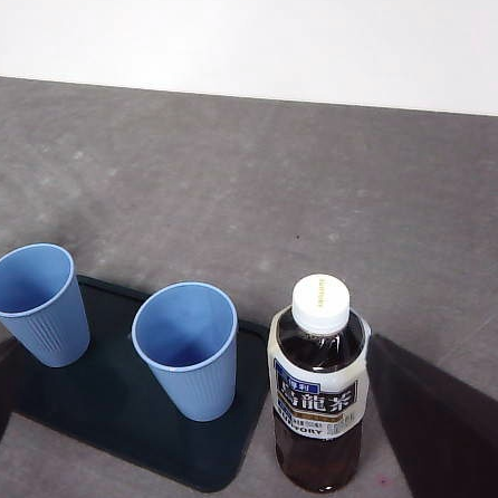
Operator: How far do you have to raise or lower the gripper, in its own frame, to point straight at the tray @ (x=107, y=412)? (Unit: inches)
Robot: down by 9.8
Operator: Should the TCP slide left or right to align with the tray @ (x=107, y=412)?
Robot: left
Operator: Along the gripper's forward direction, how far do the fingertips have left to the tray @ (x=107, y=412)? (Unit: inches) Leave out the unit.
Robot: 10.5
